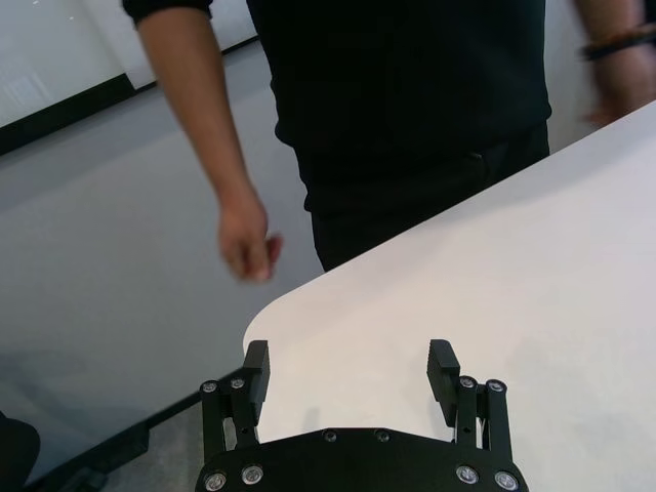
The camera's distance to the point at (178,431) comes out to 1.41 m.
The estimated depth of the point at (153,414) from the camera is 1.48 m.
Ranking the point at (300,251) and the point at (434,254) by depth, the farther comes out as the point at (300,251).
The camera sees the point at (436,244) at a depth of 0.38 m.
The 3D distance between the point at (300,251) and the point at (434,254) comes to 1.06 m.
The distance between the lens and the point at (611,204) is 0.33 m.
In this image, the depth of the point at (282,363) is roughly 0.32 m.
